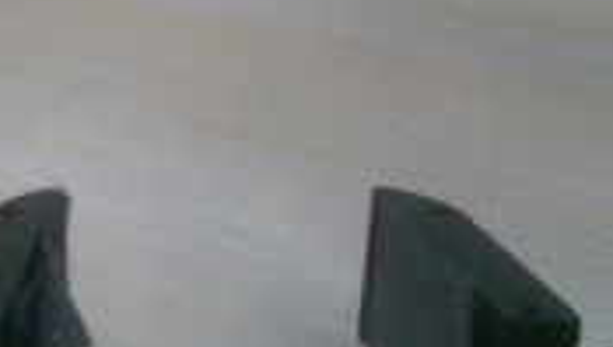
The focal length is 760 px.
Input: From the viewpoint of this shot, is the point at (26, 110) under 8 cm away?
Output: no
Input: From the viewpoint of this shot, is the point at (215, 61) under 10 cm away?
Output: no
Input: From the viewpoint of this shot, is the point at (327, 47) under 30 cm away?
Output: yes
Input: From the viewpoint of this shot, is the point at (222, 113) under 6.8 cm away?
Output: no
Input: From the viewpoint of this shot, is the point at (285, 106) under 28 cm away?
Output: yes
